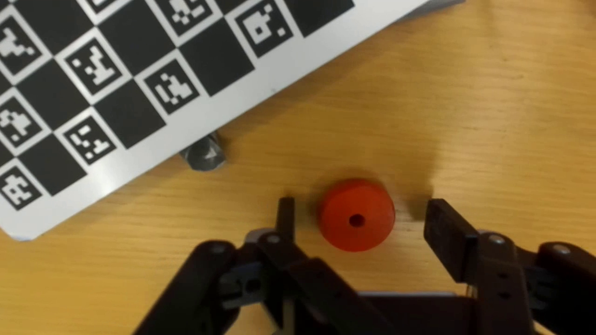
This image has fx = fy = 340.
**Question:** Compute the depth of point (171,174) in camera coordinates. Roughly is fine.
**Answer:** about 16 cm

**Question:** Compute the depth of the round orange-red block seen at (356,204) in camera coordinates. Roughly is fine.
**Answer:** about 16 cm

**Question:** Compute the depth of point (552,97) in camera coordinates. Roughly is fine.
**Answer:** about 15 cm

**Question:** Compute the depth of point (512,170) in camera coordinates. Roughly is fine.
**Answer:** about 16 cm

**Question:** Compute the depth of point (375,173) in camera coordinates. Roughly is fine.
**Answer:** about 16 cm

**Question:** Compute the depth of point (290,39) in camera coordinates. Roughly is fine.
**Answer:** about 12 cm

**Question:** Determine the distance from point (576,73) to the round orange-red block seen at (356,204). Roughly is fine.
**Answer:** about 11 cm

